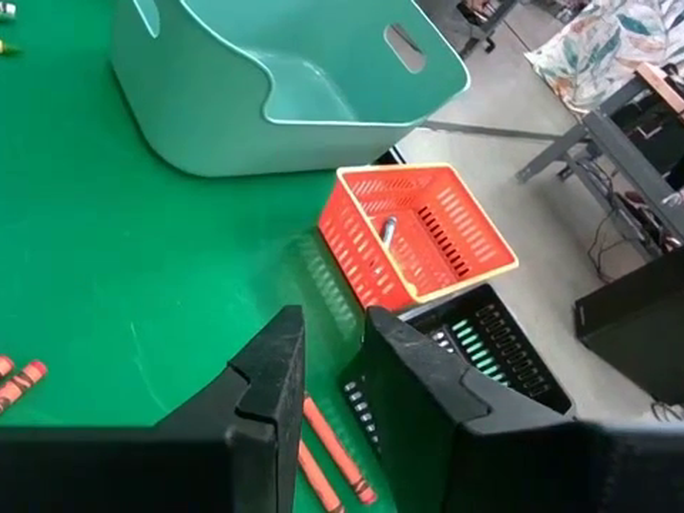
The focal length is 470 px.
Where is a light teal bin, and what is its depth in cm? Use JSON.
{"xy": [271, 87], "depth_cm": 26.2}
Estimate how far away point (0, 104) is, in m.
0.294
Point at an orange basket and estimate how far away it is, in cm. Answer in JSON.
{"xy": [446, 251], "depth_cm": 43.4}
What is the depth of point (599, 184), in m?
2.782
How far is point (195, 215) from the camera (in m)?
0.323
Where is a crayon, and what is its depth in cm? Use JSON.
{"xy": [345, 462], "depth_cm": 26.9}
